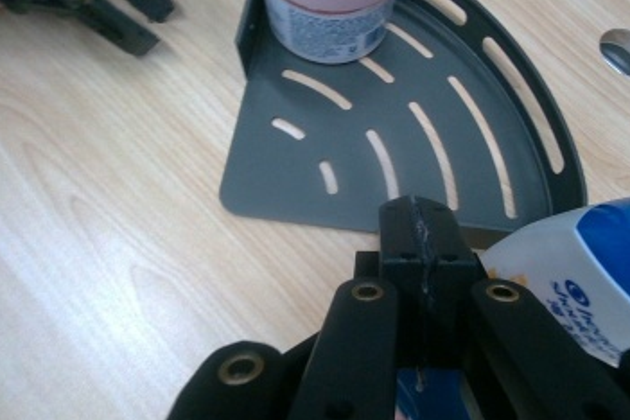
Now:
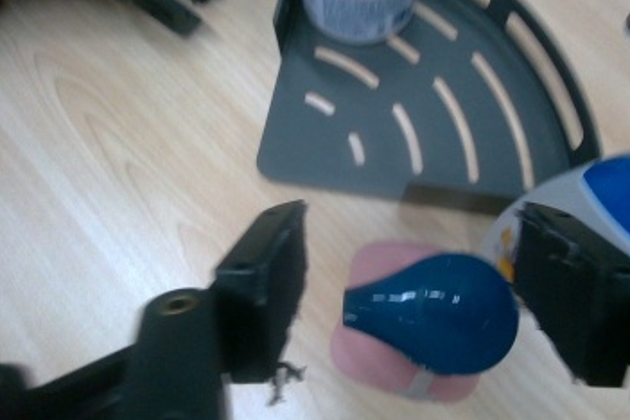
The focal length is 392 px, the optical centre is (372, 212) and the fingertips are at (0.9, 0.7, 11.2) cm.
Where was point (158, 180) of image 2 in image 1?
[108, 216]
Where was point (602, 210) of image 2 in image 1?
[599, 266]
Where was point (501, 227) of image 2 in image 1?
[490, 264]
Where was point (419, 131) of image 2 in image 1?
[394, 158]
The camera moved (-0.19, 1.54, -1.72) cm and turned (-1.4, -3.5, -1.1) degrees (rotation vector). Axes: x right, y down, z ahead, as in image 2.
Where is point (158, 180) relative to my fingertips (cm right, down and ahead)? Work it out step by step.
In image 1: (108, 216)
Lens distortion: small
Corrected for the turn = (108, 216) rotated by (1.4, 3.5, 1.1) degrees = (141, 202)
Parallax in y = 202 - 180 = 22 px
Pixels from centre = 202 - 212 = -10 px
Depth = (focal length * move down - pixels from centre * move ahead) / parallax = (392 * 1.54 - (-10) * (-1.72)) / 22 = (603.68 - 17.2) / 22 = 586.48 / 22 = 26.7 cm
Right of the camera = (x - centre x) * depth / focal length = (158 - 372) * 26.7 / 392 = -14.6 cm
Down from the camera = (y - centre y) * depth / focal length = (180 - 212) * 26.7 / 392 = -2.2 cm
From the fingertips = (right, down, depth) - fingertips = (-14.6, -2.2, 26.7) - (0.9, 0.7, 11.2) = (-15.5, -2.9, 15.5) cm
Is that point where the fingertips would close? no
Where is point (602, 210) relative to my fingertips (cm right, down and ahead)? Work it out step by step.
In image 1: (599, 266)
Lens distortion: small
Corrected for the turn = (599, 266) rotated by (1.4, 3.5, 1.1) degrees = (630, 263)
Parallax in y = 263 - 210 = 53 px
Pixels from centre = 263 - 212 = 51 px
Depth = (focal length * move down - pixels from centre * move ahead) / parallax = (392 * 1.54 - 51 * (-1.72)) / 53 = (603.68 - (-87.72)) / 53 = 691.4 / 53 = 13.0 cm
Right of the camera = (x - centre x) * depth / focal length = (602 - 372) * 13.0 / 392 = 7.6 cm
Down from the camera = (y - centre y) * depth / focal length = (210 - 212) * 13.0 / 392 = -0.1 cm
From the fingertips = (right, down, depth) - fingertips = (7.6, -0.1, 13.0) - (0.9, 0.7, 11.2) = (6.7, -0.8, 1.8) cm
Is that point where the fingertips would close? no
